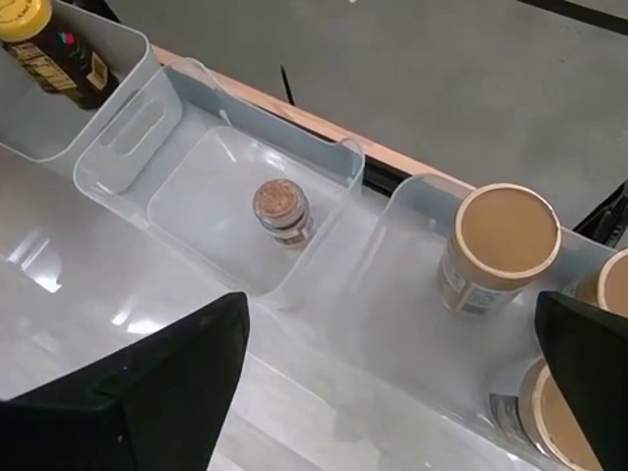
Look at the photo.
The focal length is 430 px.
Is 32 cm more than the distance from the fingertips to the yellow lid at (22,25)? Write 1 for yes and 0 for no.
0
Moving forward 9 cm along where it's aimed, does the hand stay short of the tan jar at (504,241)? Write 1 for yes and 0 for no.
1
What's the sideways correction so the jaws line up with the tan jar at (504,241) in cm? Tell me briefly.
I'd say 7.4 cm to the right.
